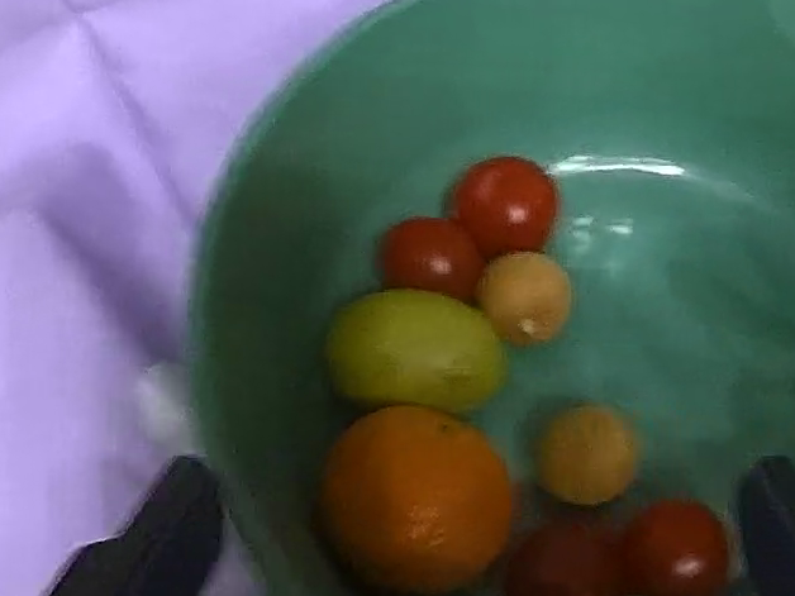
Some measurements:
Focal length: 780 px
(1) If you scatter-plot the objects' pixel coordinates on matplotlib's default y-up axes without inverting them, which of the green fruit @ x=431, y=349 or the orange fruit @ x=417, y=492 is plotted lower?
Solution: The green fruit.
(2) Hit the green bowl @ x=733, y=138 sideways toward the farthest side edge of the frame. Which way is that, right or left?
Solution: Left.
